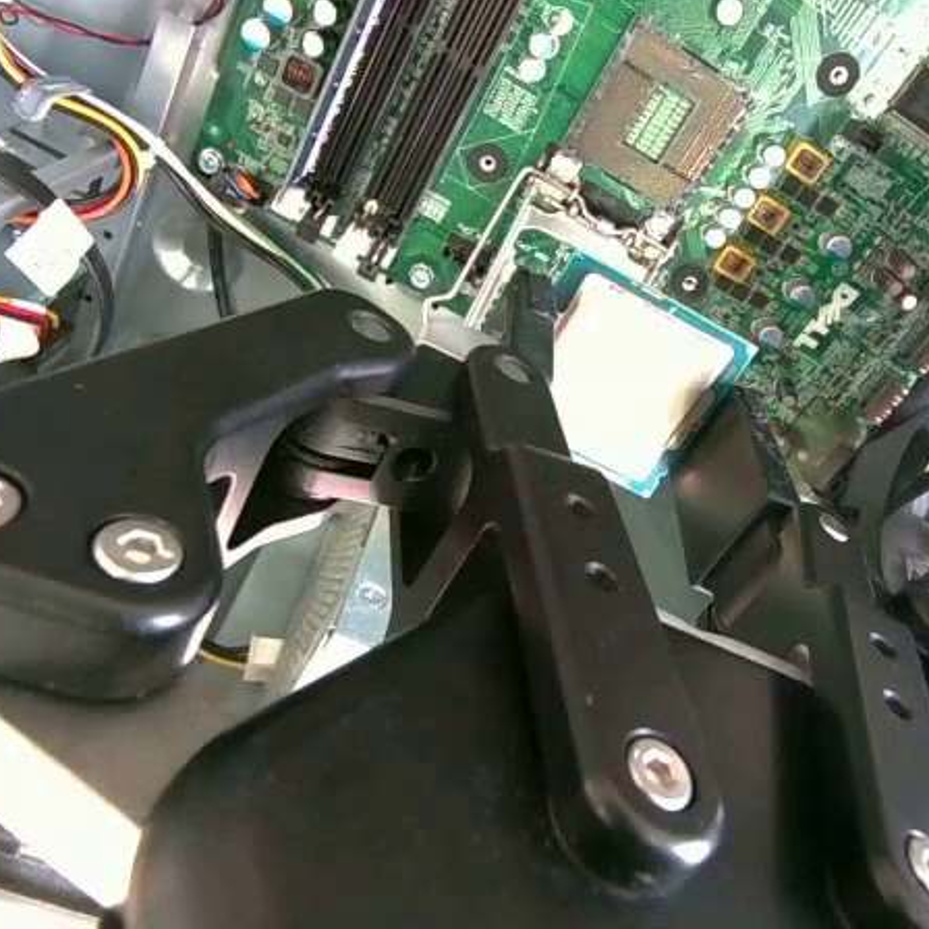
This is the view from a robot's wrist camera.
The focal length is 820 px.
Which direction in the image, down or up, should the socket be moved toward the cpu?
Answer: Down
Okay, so there's the cpu. Is the socket farther from the camera than that, or closer?
Answer: Farther
Do you think the socket is too wide for the gripper fingers if they open to 92 mm?
Answer: No
